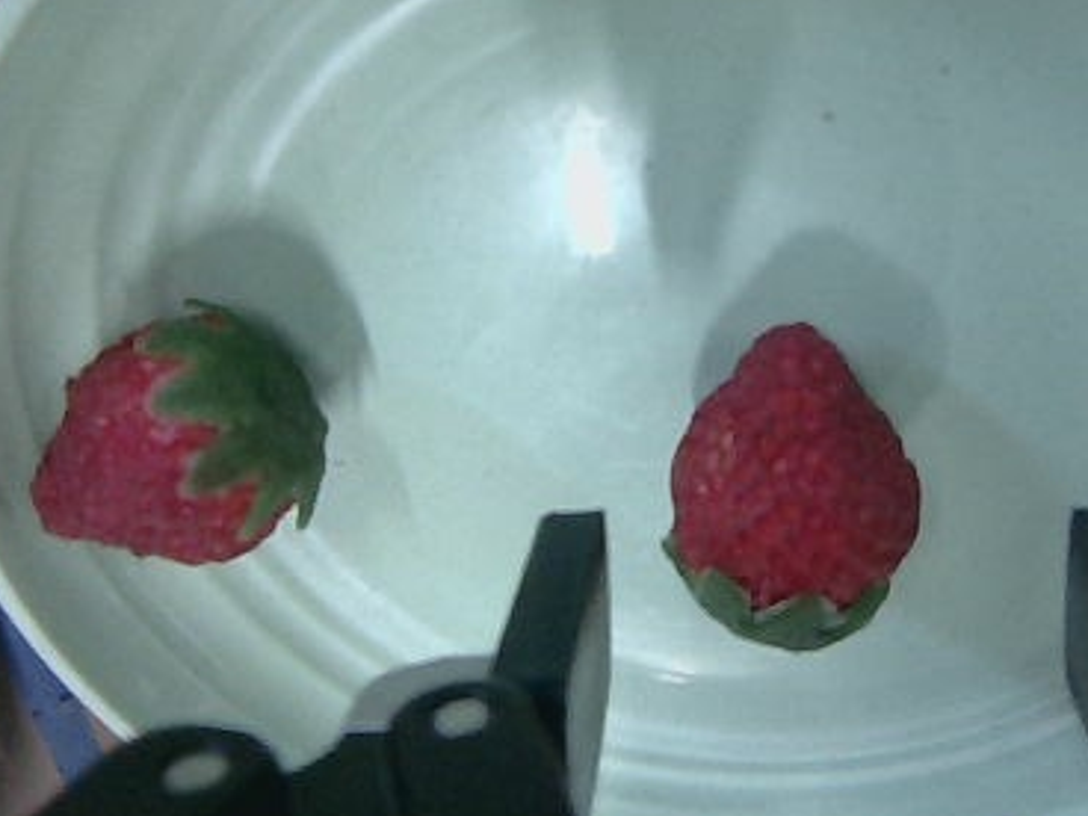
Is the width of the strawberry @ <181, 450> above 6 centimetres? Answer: no
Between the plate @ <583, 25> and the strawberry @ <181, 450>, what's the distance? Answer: approx. 6.8 centimetres
